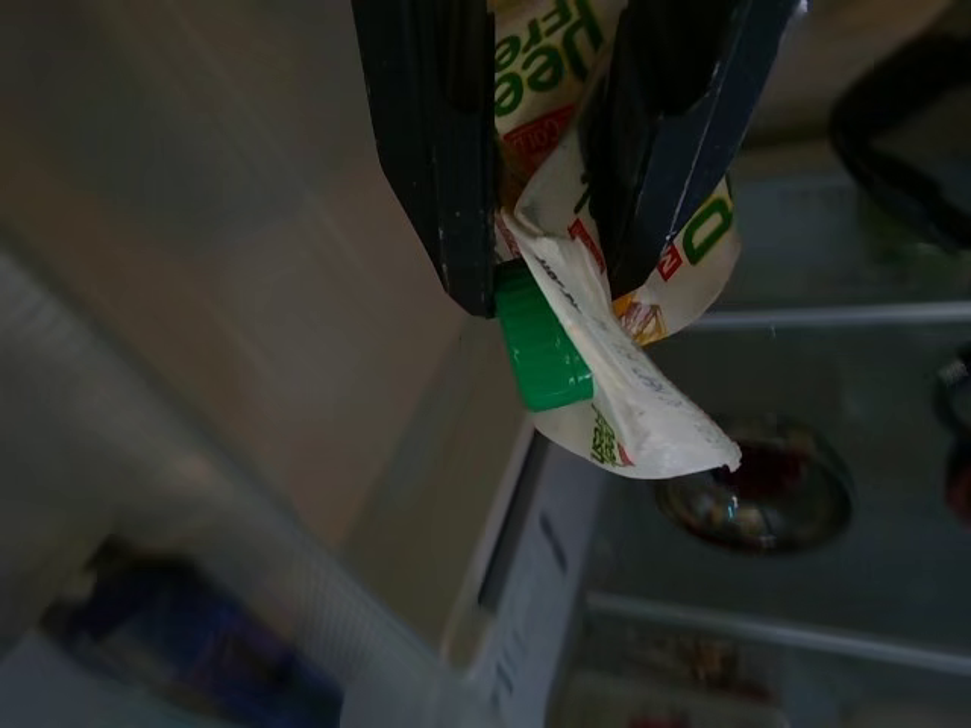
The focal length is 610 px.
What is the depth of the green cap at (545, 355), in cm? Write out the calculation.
Actual size: about 2.4 cm
Endpoints: (512, 261), (563, 406)
Apparent size = sqrt((563 - 512)^2 + (406 - 261)^2) = 154 px
Depth = focal length * actual size / apparent size = 610 * 2.4 / 154 = 9.5 cm
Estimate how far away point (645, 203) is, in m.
0.076
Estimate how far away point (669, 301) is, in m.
0.112
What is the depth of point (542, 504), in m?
0.372
